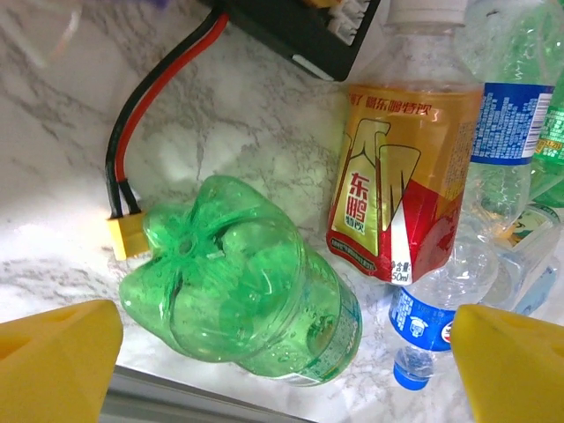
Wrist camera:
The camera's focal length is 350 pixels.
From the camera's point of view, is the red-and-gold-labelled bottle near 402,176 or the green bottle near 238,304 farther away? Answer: red-and-gold-labelled bottle
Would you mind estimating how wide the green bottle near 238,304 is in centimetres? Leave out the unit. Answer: 5.5
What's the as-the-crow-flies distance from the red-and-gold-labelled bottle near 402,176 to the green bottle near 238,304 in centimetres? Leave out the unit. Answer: 8.9
